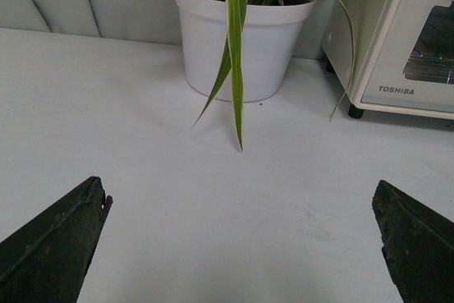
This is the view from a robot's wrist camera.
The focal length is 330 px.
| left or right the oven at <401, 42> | right |
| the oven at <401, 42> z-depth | 33.6 cm |
